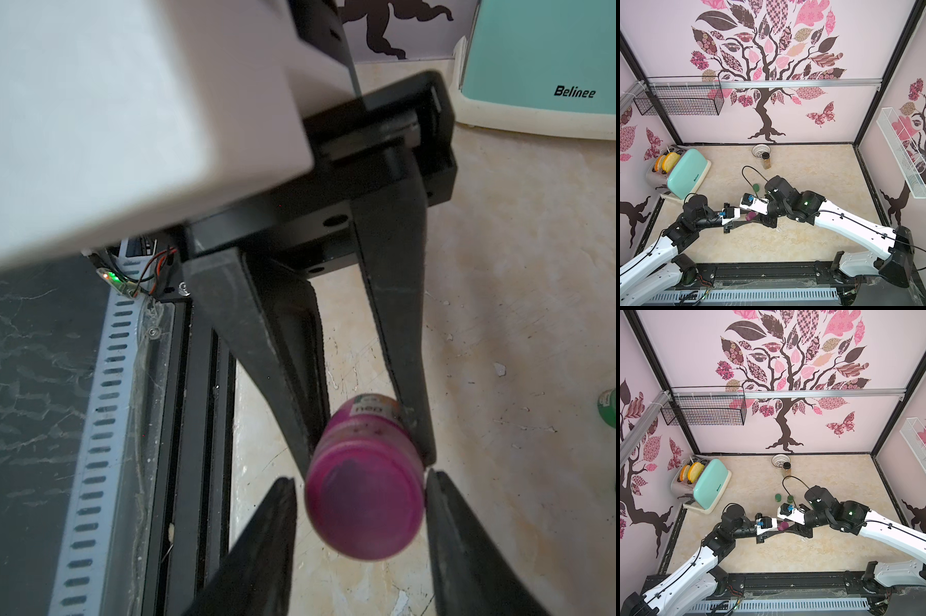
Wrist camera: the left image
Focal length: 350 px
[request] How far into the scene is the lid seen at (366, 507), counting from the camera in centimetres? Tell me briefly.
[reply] Roughly 9.3cm from the viewpoint.
